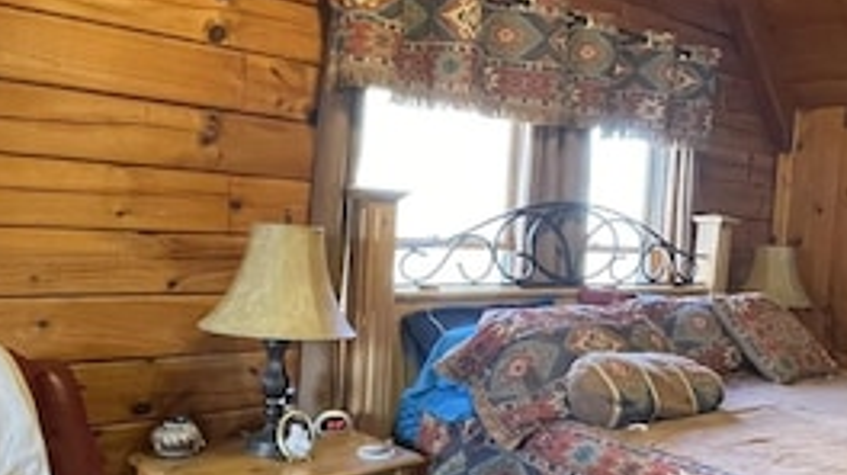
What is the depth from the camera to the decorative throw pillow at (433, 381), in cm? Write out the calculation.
Edge pixels: (476, 324), (402, 443)
Actual size across the view ~ 43.9 cm
Size in the image = sqrt((476 - 402)**2 + (443 - 324)**2) = 140 px
Focal length ~ 850 px
Depth = focal length * actual size / size in the image = 850 * 43.9 / 140 = 266.5 cm
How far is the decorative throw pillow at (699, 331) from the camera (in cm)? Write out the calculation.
Edge pixels: (640, 301), (746, 367)
Actual size across the view ~ 45.7 cm
Size in the image = sqrt((746 - 640)**2 + (367 - 301)**2) = 125 px
Depth = focal length * actual size / size in the image = 850 * 45.7 / 125 = 310.8 cm
